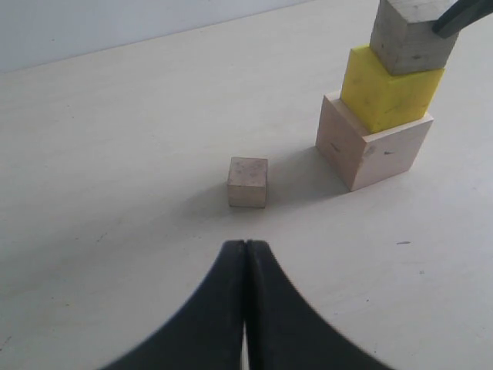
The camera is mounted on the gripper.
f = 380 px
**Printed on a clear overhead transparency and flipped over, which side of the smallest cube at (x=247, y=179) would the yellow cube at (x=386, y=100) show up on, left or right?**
left

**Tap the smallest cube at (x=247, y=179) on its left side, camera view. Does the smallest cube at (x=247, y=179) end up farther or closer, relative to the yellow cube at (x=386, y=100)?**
closer

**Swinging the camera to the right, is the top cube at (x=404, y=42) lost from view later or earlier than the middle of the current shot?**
later

